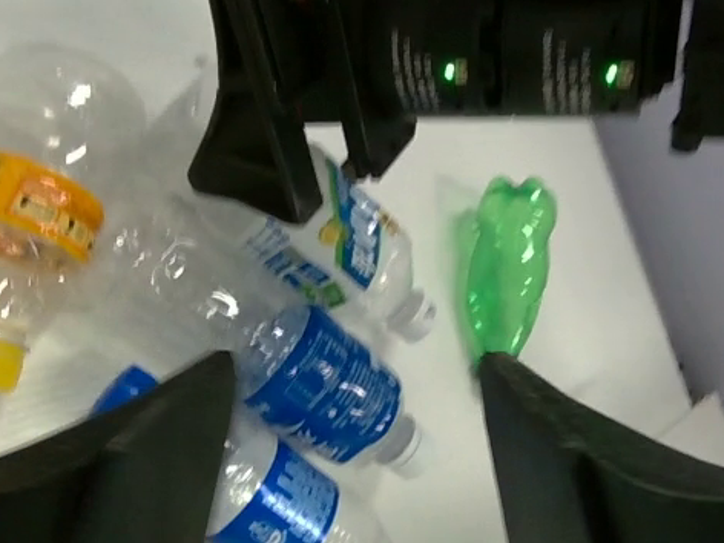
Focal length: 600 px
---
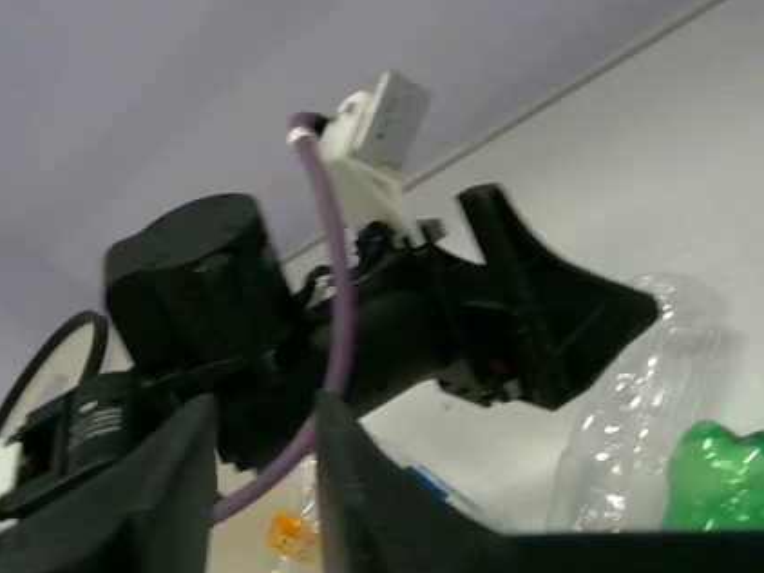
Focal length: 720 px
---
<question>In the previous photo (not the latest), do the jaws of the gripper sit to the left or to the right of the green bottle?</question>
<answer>left</answer>
